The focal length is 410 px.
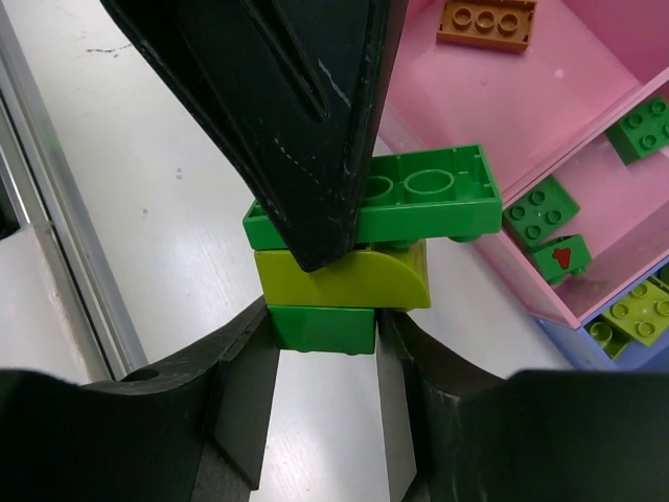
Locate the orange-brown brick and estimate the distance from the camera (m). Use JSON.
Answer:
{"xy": [486, 21], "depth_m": 0.290}

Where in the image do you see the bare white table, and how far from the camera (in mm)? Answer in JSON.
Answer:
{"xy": [127, 188], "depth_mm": 326}

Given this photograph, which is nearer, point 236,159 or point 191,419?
point 191,419

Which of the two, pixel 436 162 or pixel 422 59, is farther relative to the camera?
pixel 422 59

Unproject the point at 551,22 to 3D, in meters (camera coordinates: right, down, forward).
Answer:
(0.149, -0.162, 0.292)

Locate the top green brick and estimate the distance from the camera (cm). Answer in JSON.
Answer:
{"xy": [418, 200], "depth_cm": 10.0}

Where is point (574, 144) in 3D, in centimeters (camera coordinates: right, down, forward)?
(12.6, -5.6, 22.1)

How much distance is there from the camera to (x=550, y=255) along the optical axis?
0.254 meters

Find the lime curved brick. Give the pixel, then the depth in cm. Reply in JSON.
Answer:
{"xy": [345, 276], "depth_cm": 11.1}

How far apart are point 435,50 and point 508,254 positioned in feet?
0.554

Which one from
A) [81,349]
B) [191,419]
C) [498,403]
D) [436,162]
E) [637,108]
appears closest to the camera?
[498,403]

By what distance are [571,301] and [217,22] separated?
0.791 ft

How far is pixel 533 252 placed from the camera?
0.849 ft

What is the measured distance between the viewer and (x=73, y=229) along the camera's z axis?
32.9cm

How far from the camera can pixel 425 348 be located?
0.299ft

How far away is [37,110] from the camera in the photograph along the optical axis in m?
0.339

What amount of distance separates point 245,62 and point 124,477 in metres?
0.074

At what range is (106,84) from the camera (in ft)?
1.093

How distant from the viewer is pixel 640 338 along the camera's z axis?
9.25 inches

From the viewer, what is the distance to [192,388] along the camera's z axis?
0.065m

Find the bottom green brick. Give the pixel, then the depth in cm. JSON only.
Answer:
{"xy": [319, 327], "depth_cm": 12.2}

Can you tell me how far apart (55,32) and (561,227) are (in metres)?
0.431
